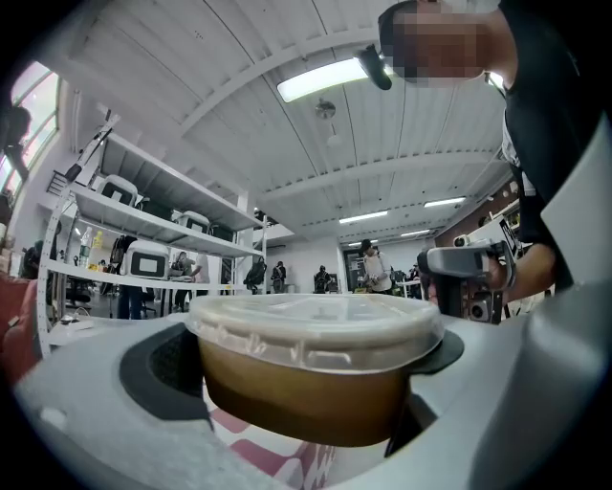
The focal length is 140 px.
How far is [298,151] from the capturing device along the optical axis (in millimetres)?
2167

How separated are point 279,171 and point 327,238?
3.938 metres

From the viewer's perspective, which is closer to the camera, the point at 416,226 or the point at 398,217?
the point at 398,217

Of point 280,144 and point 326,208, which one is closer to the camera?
point 280,144

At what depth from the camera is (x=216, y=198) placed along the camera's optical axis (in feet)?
4.470

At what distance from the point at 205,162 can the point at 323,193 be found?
2541mm

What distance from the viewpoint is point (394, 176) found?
9.080 ft

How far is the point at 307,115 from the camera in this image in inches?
60.94

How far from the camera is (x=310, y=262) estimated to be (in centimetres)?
595.7

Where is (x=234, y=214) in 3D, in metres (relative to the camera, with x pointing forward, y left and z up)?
(1.732, 0.925, 0.370)

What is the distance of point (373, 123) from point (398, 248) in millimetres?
6526

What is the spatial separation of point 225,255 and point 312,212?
2.936 metres

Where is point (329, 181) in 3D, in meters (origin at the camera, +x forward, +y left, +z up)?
(2.698, -0.452, 1.229)

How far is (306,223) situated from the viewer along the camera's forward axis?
5.022 meters

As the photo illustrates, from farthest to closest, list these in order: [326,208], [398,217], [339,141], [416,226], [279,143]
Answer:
[416,226]
[398,217]
[326,208]
[279,143]
[339,141]

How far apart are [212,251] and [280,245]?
4.695 meters

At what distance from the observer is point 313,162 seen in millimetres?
2432

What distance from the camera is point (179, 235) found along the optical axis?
113.9cm

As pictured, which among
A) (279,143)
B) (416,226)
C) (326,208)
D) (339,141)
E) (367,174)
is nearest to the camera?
(339,141)

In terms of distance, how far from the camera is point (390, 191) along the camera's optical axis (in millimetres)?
3352

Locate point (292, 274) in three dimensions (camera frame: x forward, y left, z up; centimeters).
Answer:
(597.9, 60.6, -129.6)

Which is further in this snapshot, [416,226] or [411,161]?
[416,226]

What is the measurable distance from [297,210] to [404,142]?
3.039 m
